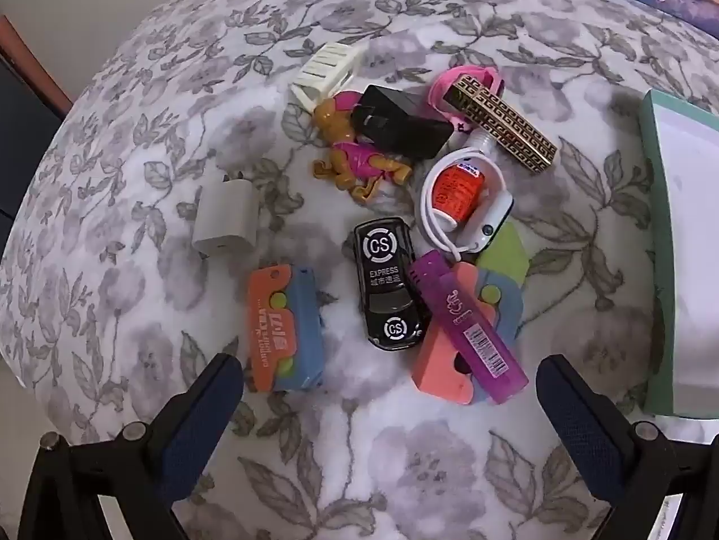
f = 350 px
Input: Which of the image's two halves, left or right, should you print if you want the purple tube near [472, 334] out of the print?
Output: left
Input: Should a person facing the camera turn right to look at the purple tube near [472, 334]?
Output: no
